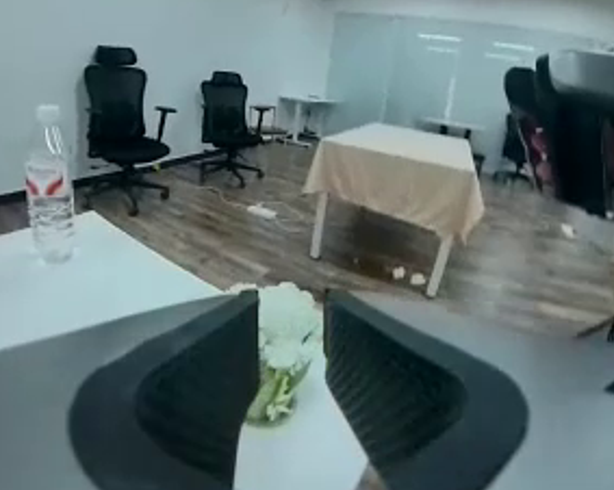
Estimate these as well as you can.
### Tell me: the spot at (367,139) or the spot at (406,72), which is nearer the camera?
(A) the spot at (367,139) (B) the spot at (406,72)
A

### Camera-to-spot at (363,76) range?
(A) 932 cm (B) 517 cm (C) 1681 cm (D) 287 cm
B

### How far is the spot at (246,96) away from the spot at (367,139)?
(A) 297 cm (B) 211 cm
B

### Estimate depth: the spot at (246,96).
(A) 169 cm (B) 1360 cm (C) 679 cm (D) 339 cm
D

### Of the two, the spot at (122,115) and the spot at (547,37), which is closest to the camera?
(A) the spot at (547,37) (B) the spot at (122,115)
B

